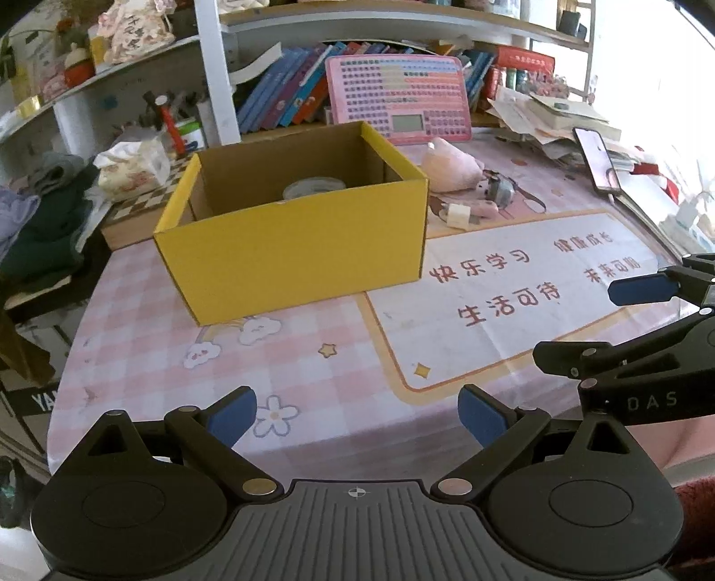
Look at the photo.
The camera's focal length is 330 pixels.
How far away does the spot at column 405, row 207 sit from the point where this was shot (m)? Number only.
0.281
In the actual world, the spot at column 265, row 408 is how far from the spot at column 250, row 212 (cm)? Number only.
15.8
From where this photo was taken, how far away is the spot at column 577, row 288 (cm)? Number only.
33.7
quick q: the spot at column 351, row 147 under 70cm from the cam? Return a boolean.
True
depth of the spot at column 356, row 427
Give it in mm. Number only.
243
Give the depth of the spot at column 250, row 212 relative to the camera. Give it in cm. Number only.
24.6
